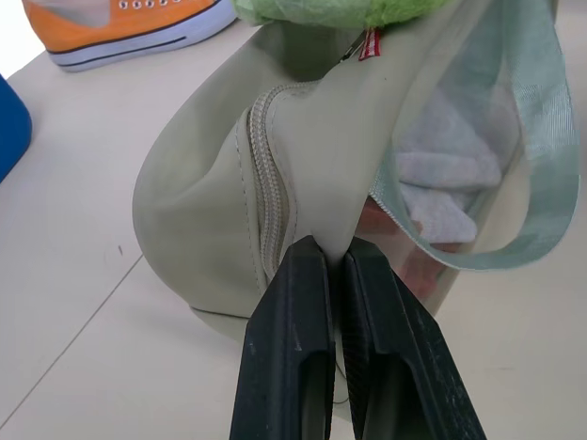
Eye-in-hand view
depth excess of the green pouch @ (210, 210) over the point at (377, 356):
5.0 cm
range the green pouch @ (210, 210) to the point at (324, 316):
5.9 cm
point-to-point distance the point at (339, 153)–the point at (175, 60):
40.1 cm
far object the point at (339, 153) vs the point at (175, 60):
The point at (175, 60)
closest to lens, the point at (406, 41) or the point at (324, 316):
The point at (324, 316)
distance from the point at (377, 356) to the point at (211, 289):
8.3 cm
farthest of the point at (211, 289) and the point at (276, 185):
The point at (211, 289)
spatial distance the point at (406, 41) to the point at (276, 185):
5.3 cm
